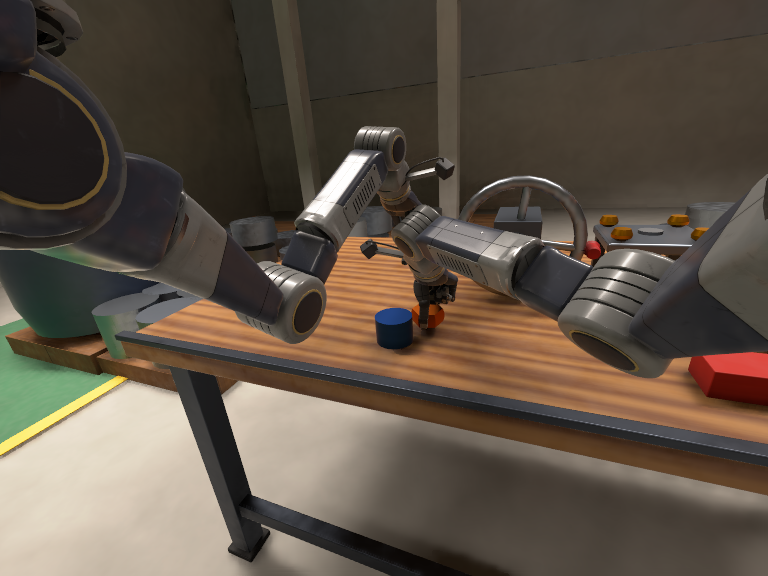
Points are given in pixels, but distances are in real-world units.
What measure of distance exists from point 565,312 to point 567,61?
20.508 feet

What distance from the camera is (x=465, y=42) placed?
5.357m

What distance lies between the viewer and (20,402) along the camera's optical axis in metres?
2.002

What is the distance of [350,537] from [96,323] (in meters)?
2.060

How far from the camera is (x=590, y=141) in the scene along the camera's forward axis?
18.724 ft

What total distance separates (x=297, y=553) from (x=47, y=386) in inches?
81.65

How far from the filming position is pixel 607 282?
0.983 feet

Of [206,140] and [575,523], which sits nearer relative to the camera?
[575,523]

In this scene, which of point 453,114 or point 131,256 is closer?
point 131,256

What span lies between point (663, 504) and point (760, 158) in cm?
652.3

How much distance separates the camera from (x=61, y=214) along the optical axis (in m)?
0.178

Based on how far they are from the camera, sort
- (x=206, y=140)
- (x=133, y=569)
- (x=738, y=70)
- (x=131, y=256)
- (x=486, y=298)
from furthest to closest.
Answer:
(x=206, y=140) → (x=738, y=70) → (x=133, y=569) → (x=486, y=298) → (x=131, y=256)

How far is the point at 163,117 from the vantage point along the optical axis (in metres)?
5.907

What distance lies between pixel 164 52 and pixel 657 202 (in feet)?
28.341

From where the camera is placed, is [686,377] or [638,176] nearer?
[686,377]

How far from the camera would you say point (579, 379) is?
55.4 centimetres

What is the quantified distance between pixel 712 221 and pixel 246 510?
3326mm

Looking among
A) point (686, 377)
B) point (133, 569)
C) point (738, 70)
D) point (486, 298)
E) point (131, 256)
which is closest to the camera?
point (131, 256)

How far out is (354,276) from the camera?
3.586 feet

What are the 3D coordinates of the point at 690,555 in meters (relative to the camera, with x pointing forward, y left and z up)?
(1.052, -0.936, -0.817)

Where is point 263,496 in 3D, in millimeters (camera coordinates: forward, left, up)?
(1341, 469, -812)

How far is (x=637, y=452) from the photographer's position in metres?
0.444

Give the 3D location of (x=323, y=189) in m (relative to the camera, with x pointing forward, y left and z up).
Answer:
(0.495, 0.087, 0.142)
